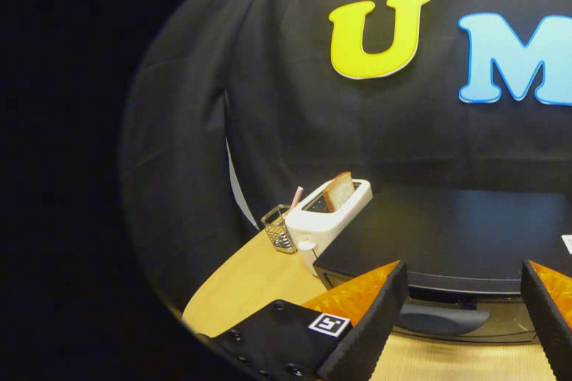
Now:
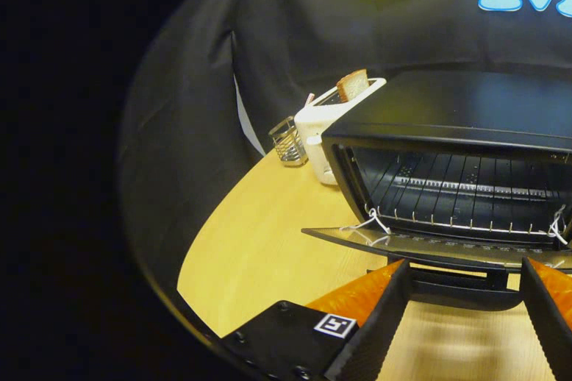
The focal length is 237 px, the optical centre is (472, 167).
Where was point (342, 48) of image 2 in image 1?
[330, 137]
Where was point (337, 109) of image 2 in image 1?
[323, 219]
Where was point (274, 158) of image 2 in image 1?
[267, 241]
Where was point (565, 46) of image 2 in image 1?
[544, 137]
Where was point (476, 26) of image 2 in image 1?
[457, 120]
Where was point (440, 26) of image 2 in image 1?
[422, 121]
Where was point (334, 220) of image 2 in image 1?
hidden
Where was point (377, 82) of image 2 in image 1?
[362, 187]
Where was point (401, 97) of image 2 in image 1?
[382, 229]
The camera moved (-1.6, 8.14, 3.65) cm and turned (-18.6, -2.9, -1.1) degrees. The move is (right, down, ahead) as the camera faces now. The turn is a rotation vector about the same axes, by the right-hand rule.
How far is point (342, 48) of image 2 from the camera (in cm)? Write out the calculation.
Match in image 1: (330, 137)
Lens distortion: too large to triangulate
Estimated depth ≈ 49.4 cm
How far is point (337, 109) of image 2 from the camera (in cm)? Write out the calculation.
Match in image 1: (323, 219)
Lens distortion: too large to triangulate
Estimated depth ≈ 29.6 cm
